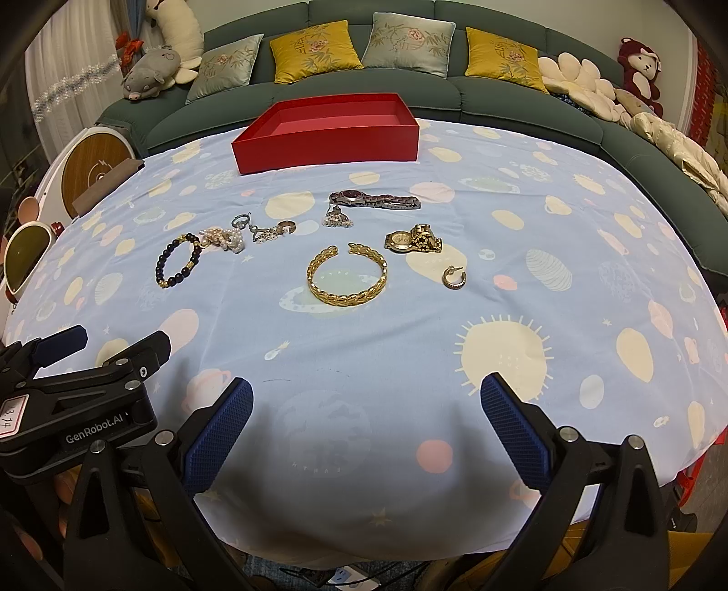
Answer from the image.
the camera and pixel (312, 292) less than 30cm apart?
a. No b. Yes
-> b
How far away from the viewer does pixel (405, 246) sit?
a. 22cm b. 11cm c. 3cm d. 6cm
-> a
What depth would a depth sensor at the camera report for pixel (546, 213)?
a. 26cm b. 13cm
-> a
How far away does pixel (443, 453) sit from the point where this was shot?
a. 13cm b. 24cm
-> a
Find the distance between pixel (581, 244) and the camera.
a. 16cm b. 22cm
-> b
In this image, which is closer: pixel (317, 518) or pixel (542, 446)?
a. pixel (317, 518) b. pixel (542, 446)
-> b
